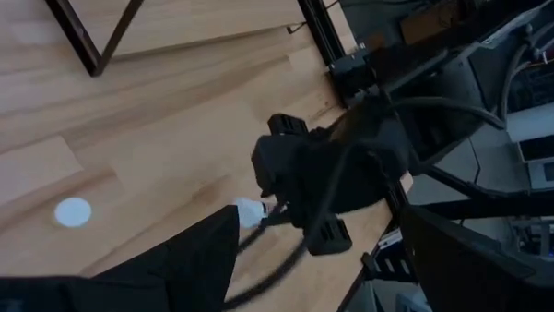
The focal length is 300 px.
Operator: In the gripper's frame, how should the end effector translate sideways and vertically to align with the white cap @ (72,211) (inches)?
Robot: Move the gripper 8.2 in to the left and 2.8 in down.
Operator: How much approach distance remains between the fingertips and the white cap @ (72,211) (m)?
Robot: 0.135 m ahead.
